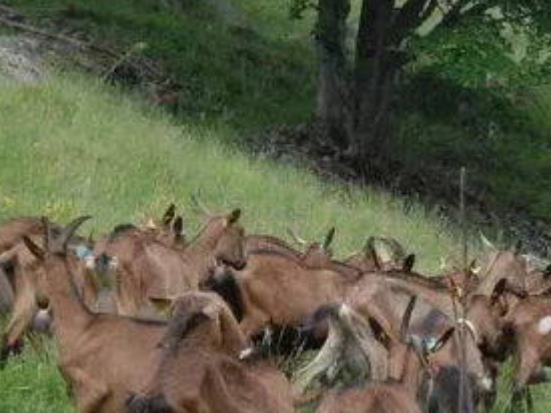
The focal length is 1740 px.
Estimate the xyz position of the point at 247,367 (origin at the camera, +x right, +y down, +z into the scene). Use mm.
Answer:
(-127, 730, 7845)

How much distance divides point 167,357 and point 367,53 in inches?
761

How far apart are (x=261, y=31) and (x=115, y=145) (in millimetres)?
15698

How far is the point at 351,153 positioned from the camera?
25.7m

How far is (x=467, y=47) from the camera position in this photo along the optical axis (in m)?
23.8

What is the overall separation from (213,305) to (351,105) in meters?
18.5

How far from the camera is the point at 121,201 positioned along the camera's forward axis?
16.4m

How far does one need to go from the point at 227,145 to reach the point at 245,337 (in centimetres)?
1254

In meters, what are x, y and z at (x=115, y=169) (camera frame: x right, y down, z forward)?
(-1.62, -0.37, 17.65)

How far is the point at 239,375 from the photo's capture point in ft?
25.2

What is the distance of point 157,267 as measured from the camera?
443 inches

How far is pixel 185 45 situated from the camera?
3005cm

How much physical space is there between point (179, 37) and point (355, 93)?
5024 millimetres

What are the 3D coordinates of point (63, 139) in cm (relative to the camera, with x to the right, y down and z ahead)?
(-222, -70, 1832)

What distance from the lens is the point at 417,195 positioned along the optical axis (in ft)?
83.6

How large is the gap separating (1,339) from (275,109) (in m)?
17.7

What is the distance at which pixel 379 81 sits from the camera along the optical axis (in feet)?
86.3

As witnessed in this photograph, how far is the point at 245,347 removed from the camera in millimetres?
9469
